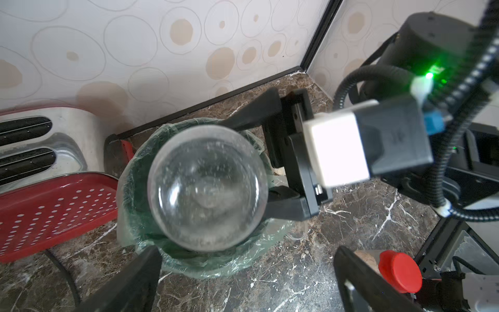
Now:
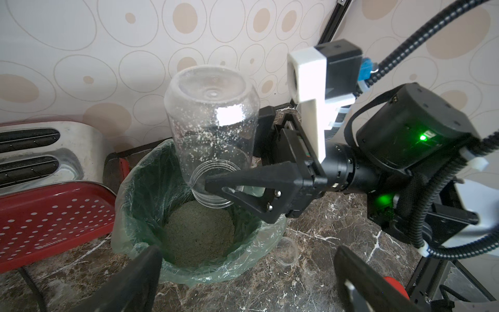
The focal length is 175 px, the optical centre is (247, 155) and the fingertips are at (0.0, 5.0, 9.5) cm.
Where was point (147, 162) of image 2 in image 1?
[144, 152]
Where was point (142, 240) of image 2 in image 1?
[148, 236]
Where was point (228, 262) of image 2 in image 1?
[237, 256]
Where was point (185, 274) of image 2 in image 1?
[194, 271]
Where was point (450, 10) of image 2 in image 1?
out of view
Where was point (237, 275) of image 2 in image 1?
[246, 267]
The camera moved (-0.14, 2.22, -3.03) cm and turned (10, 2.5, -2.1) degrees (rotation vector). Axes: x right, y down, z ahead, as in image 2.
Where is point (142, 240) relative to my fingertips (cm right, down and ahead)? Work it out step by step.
Same point in image 1: (148, 236)
Lens distortion: small
With the camera's turn undone = (148, 236) rotated by (-10, -2.5, 2.1) degrees = (122, 275)
Disparity in y = 275 − 240 = 35 px
Pixels from centre = 275 − 155 = 120 px
Depth = (focal length × move down − pixels from centre × move ahead) ÷ disparity = (175 × 2.22 − 120 × (-3.03)) ÷ 35 = (388.5 − (-363.6)) ÷ 35 = 752.1 ÷ 35 = 21.5 cm
Right of the camera ≈ -13.0 cm
Down from the camera ≈ 9.8 cm
From the fingertips = (right, down, depth) − fingertips = (-13.0, 9.8, 21.5) − (0.0, 5.0, 9.5) = (-13.0, 4.8, 12.0) cm
Between the fingers? no
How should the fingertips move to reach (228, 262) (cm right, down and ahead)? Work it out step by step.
Same point in image 1: (237, 256)
Lens distortion: small
With the camera's turn undone = (237, 256) rotated by (-10, -2.5, 2.1) degrees = (223, 302)
Disparity in y = 302 − 262 = 40 px
Pixels from centre = 302 − 155 = 147 px
Depth = (focal length × move down − pixels from centre × move ahead) ÷ disparity = (175 × 2.22 − 147 × (-3.03)) ÷ 40 = (388.5 − (-445.41)) ÷ 40 = 833.91 ÷ 40 = 20.8 cm
Right of the camera ≈ -2.3 cm
Down from the camera ≈ 11.8 cm
From the fingertips = (right, down, depth) − fingertips = (-2.3, 11.8, 20.8) − (0.0, 5.0, 9.5) = (-2.3, 6.8, 11.3) cm
Between the fingers? no
